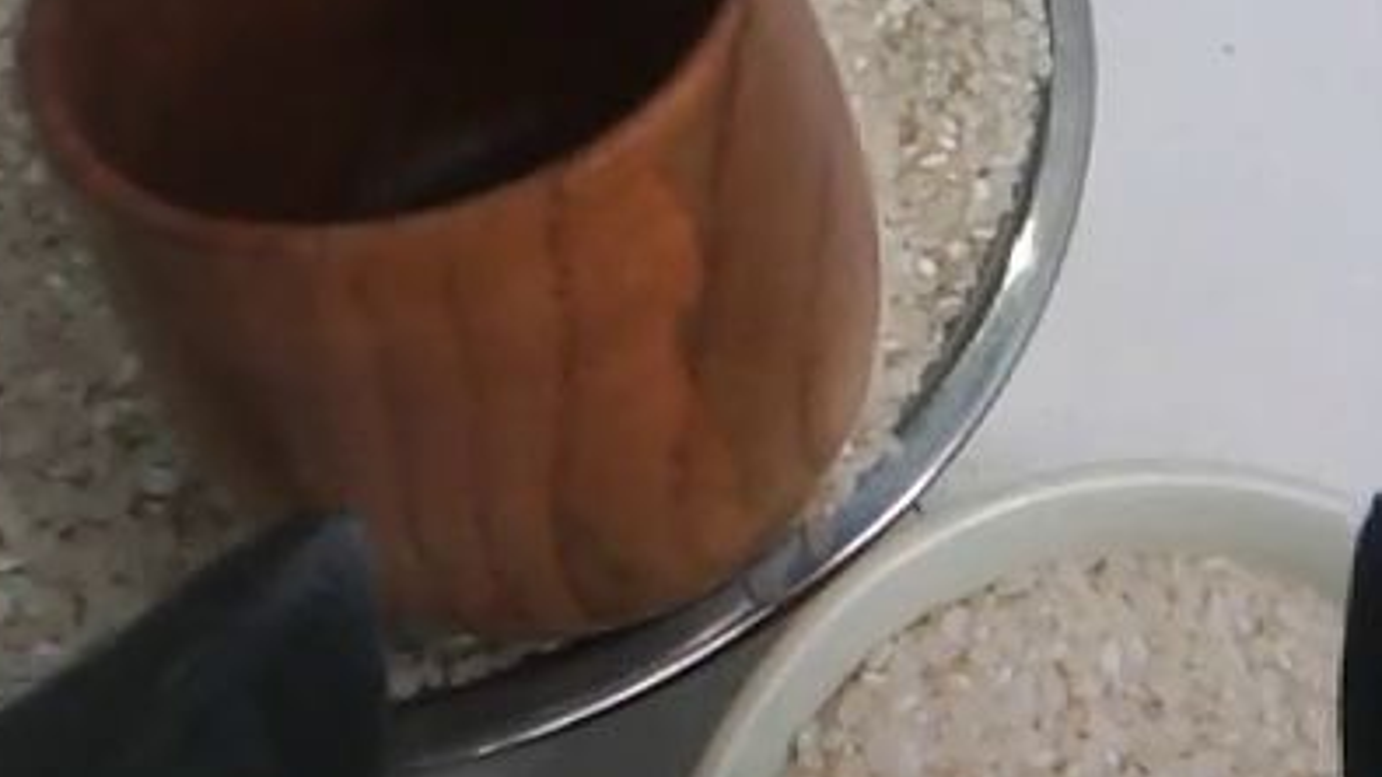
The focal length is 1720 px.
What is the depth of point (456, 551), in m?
0.160
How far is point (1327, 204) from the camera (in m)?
0.294
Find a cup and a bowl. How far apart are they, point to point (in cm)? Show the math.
Cup: at (498, 218), depth ≈ 13.3 cm
Bowl: at (879, 600), depth ≈ 18.9 cm
Gap in the image plane ≈ 5.1 cm
Depth gap = 18.9 − 13.3 = 5.6 cm
Straight-line distance = √(gap in the image plane² + depth gap²) = √(5.1² + 5.6²) = 7.6 cm
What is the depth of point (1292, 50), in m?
0.310
